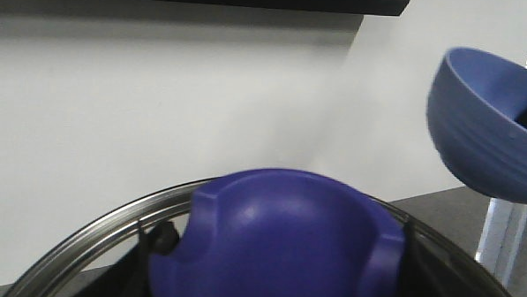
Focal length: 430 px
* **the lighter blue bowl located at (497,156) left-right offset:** Right 128 mm
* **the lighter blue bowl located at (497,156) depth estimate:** 258 mm
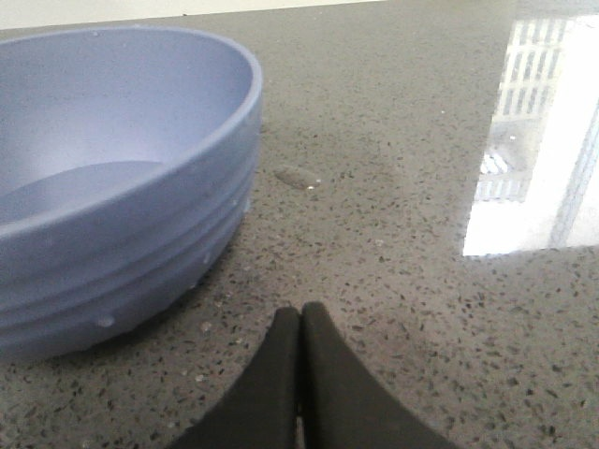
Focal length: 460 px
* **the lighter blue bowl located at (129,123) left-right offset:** Left 86 mm
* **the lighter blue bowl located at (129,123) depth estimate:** 233 mm
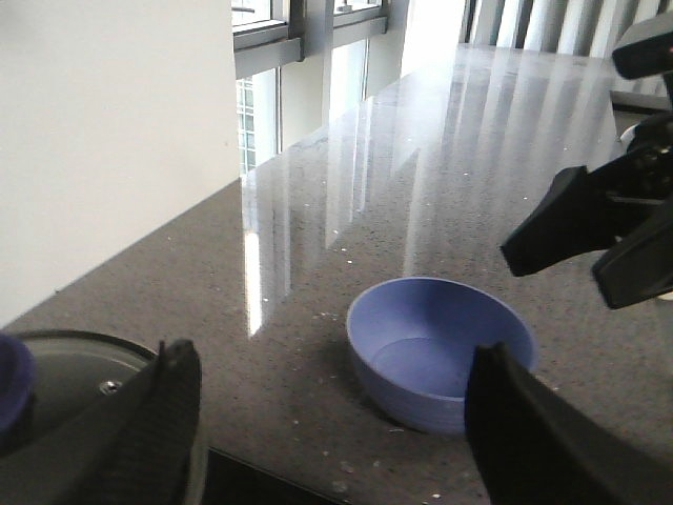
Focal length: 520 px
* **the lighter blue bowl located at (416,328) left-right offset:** Right 79 mm
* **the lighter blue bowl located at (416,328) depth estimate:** 481 mm
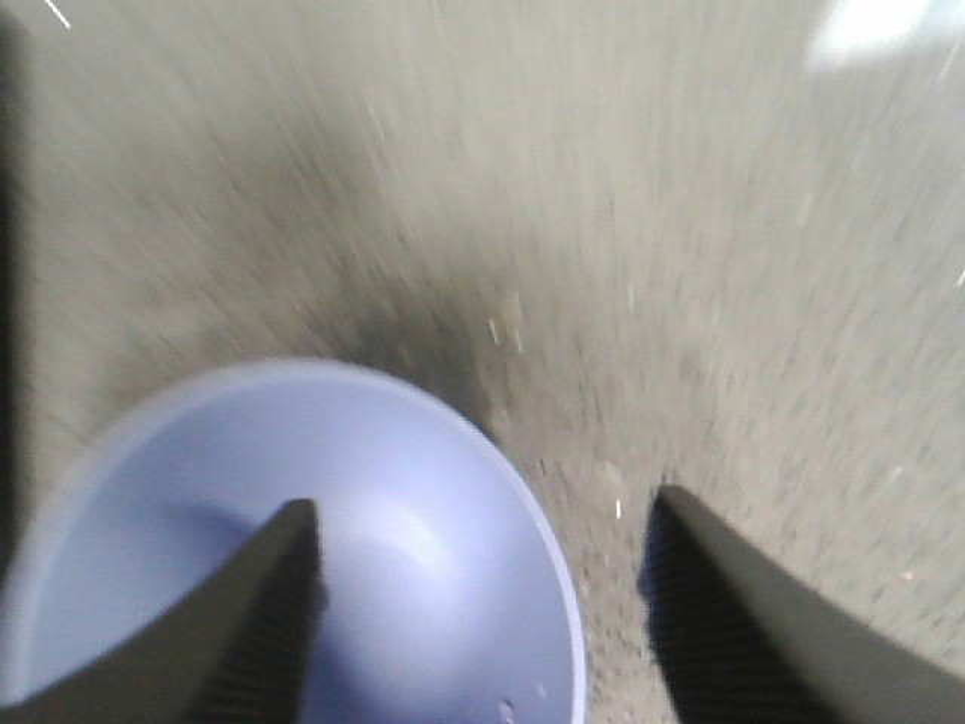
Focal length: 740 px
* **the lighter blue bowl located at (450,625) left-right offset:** Left 12 mm
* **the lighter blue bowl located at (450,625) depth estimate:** 241 mm
